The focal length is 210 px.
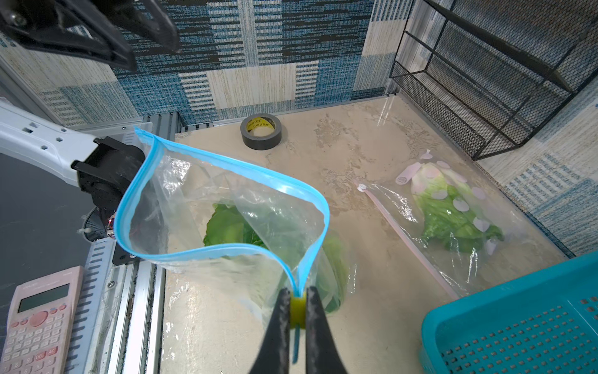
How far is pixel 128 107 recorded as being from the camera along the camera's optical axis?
1.902ft

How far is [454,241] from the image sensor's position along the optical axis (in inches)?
14.10

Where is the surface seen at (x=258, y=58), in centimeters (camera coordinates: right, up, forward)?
(-10.3, 32.6, 57.9)

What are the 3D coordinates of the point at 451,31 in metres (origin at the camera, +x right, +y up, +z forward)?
(0.404, 0.371, 0.542)

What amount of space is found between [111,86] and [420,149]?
81.8cm

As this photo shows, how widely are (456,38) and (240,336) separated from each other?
78.3 cm

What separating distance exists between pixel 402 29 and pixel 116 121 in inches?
34.34

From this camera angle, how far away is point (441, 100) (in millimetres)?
596

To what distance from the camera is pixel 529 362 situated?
1.005 ft

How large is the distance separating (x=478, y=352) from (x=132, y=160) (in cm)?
58.9

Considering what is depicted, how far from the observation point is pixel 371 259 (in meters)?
0.39

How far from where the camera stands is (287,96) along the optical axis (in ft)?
2.25

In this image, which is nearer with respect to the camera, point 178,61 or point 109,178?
point 109,178

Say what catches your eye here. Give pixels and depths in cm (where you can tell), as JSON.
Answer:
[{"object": "tape roll", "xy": [261, 131], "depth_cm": 58.4}, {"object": "pink zip", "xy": [452, 207], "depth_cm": 36.2}, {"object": "calculator", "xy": [38, 318]}]

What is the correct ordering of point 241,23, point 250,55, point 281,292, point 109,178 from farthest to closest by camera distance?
point 250,55 → point 241,23 → point 109,178 → point 281,292

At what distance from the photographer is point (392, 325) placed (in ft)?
1.07

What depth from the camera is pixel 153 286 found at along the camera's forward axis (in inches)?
14.14

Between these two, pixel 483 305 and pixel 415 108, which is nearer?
pixel 483 305
